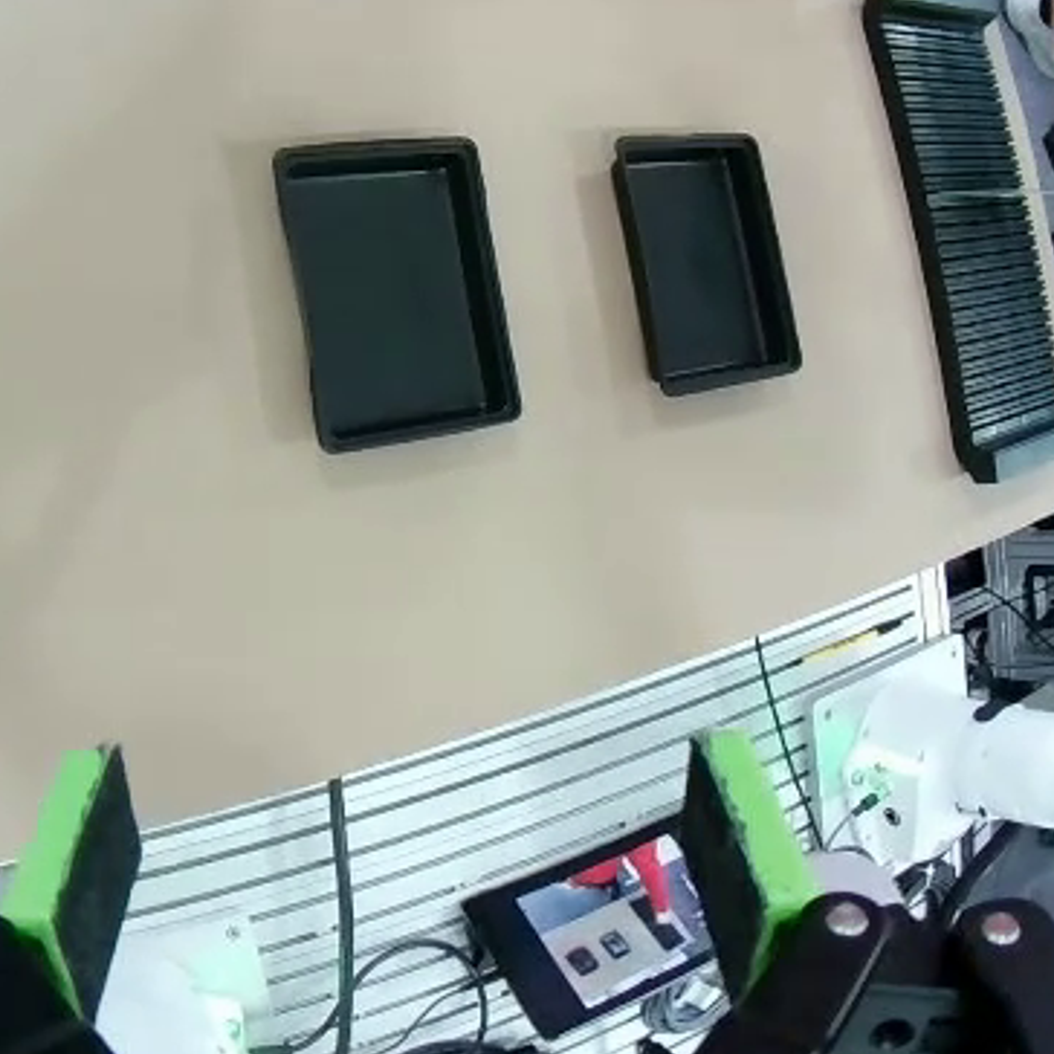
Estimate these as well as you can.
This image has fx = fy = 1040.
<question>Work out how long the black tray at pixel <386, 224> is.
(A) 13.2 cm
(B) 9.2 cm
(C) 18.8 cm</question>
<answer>(C) 18.8 cm</answer>
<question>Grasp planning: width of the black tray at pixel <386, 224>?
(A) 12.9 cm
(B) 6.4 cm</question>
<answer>(A) 12.9 cm</answer>
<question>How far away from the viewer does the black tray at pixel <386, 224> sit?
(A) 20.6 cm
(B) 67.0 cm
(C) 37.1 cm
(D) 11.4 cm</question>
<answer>(B) 67.0 cm</answer>
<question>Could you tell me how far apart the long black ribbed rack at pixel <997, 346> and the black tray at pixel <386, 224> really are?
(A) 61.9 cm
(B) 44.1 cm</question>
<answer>(A) 61.9 cm</answer>
